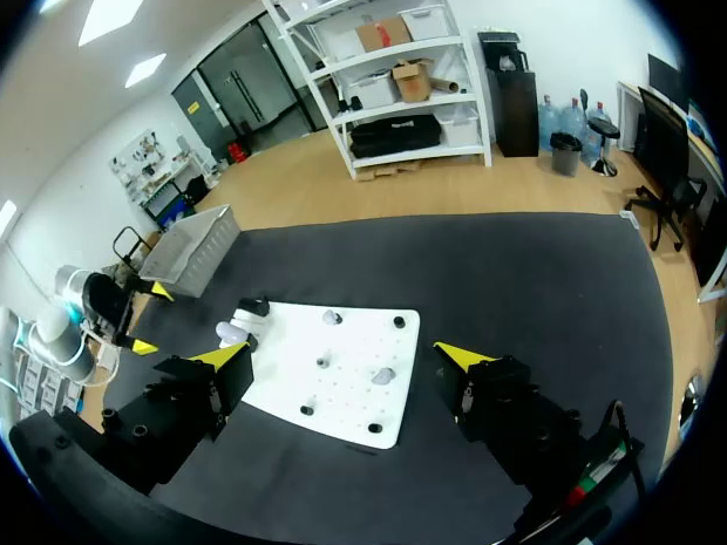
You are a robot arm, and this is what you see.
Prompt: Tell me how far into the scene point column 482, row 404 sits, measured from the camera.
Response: approximately 7 centimetres

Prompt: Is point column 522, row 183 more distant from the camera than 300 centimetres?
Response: no

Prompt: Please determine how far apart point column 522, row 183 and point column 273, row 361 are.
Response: approximately 180 centimetres

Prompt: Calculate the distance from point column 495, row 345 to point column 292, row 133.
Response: approximately 451 centimetres

